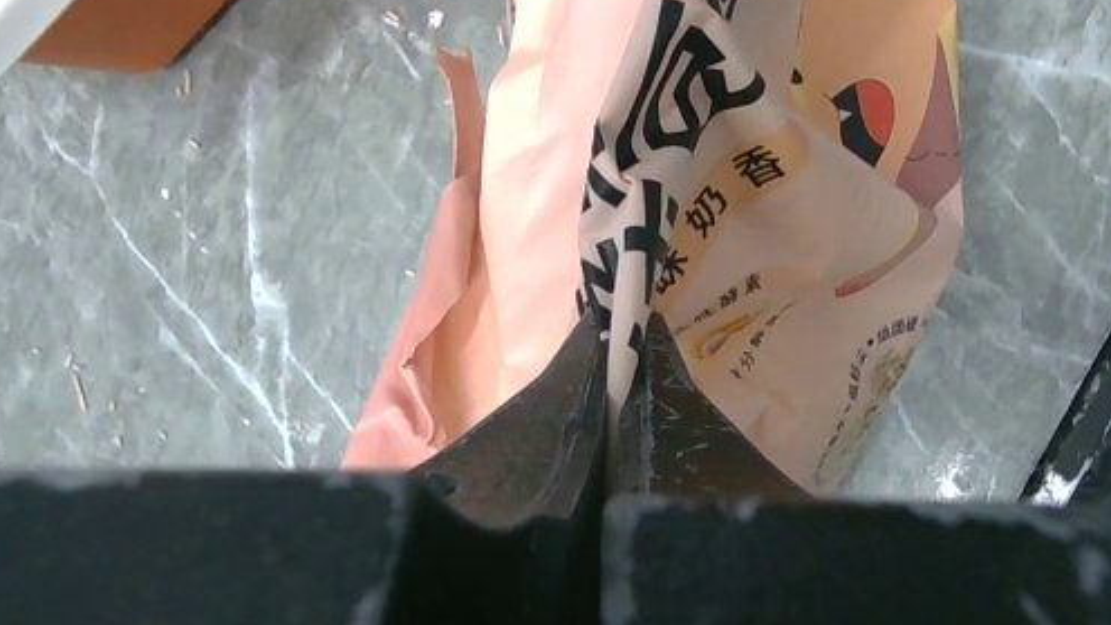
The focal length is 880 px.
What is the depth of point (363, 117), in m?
0.326
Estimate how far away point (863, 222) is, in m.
0.175
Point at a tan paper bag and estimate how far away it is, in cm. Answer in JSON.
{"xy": [738, 48], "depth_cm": 13.1}
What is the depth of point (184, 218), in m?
0.337
